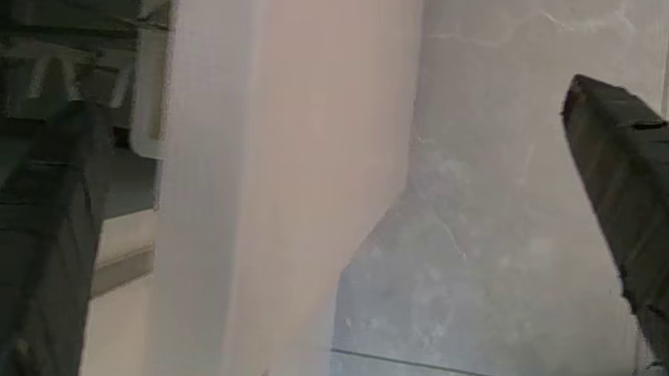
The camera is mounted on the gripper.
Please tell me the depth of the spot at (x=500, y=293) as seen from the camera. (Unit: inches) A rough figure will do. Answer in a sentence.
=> Measured from the camera, the spot at (x=500, y=293) is 34in away.
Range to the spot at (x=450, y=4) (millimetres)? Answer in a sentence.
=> In this image, the depth of the spot at (x=450, y=4) is roughly 833mm.
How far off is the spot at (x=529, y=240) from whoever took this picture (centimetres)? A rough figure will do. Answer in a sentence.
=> The camera is separated from the spot at (x=529, y=240) by 85cm.
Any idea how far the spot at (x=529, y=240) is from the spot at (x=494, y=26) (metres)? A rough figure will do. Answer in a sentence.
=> The distance from the spot at (x=529, y=240) to the spot at (x=494, y=26) is 0.27m.
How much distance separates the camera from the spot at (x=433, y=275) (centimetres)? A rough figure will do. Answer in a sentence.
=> The z-distance from the camera to the spot at (x=433, y=275) is 88cm.
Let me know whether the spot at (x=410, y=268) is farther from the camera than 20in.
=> yep
